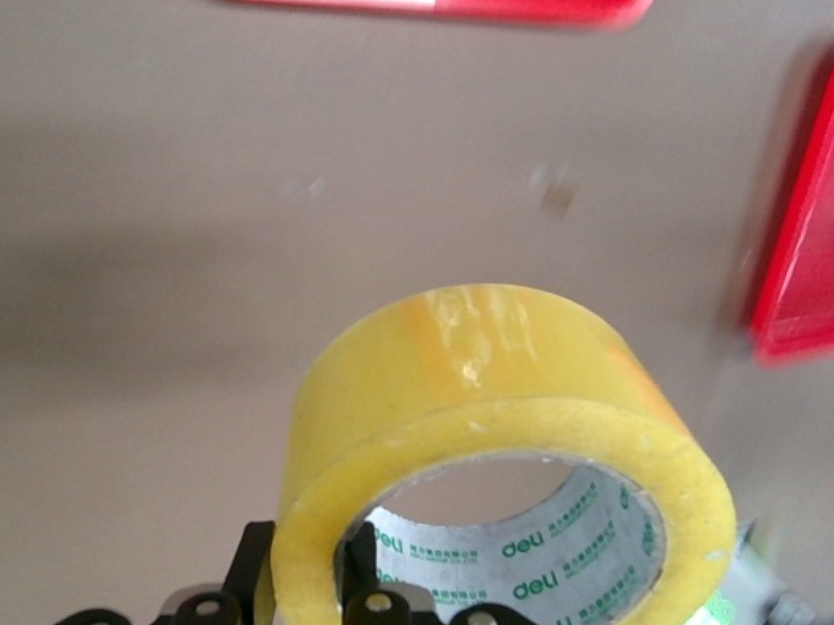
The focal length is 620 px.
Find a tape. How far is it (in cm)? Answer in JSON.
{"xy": [458, 374], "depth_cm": 12.9}
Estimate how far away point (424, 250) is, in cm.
49.4
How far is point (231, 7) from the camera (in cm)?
37.7
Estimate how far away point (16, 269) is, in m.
0.394
